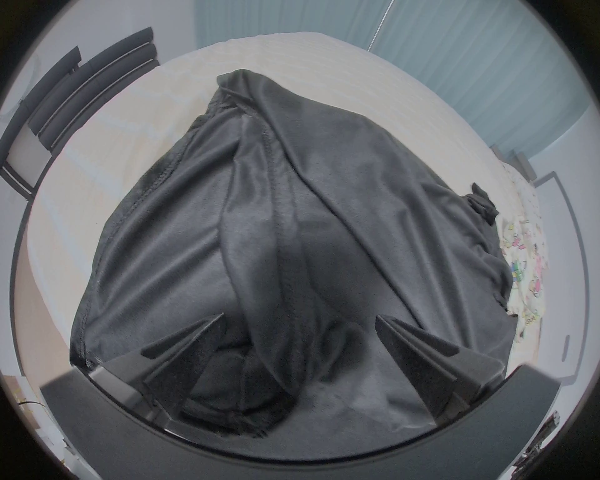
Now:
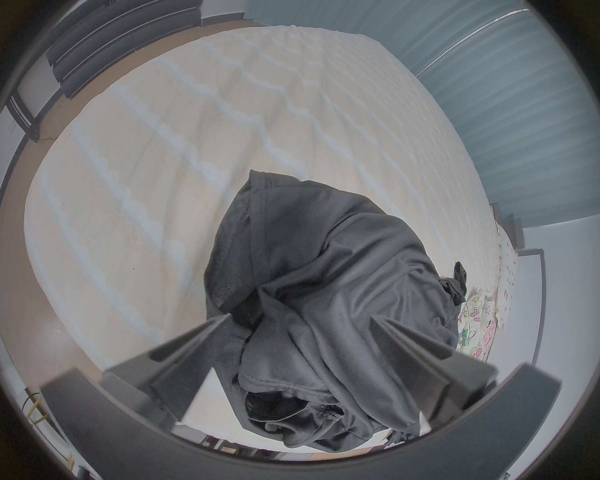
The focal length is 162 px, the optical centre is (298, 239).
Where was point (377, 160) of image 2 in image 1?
[328, 96]
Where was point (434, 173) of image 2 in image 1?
[406, 107]
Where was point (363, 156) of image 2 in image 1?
[311, 94]
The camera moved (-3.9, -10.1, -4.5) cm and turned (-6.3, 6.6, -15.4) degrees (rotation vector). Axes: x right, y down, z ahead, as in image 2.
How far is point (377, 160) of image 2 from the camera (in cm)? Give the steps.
In image 1: (328, 96)
Lens distortion: too large to triangulate
Estimated depth: about 22.6 cm
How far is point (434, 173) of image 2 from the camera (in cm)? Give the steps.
In image 1: (406, 107)
Lens distortion: too large to triangulate
Estimated depth: about 31.1 cm
